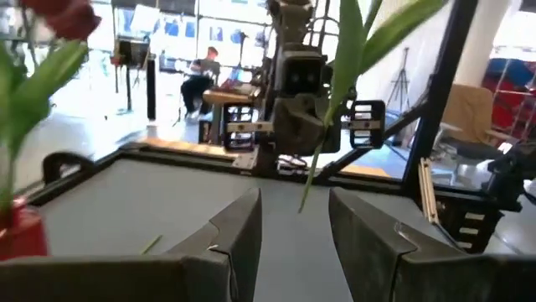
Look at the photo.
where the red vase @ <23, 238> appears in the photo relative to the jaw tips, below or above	below
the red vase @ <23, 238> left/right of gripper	left
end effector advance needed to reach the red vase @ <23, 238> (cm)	10.0
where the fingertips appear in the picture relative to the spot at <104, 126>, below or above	below
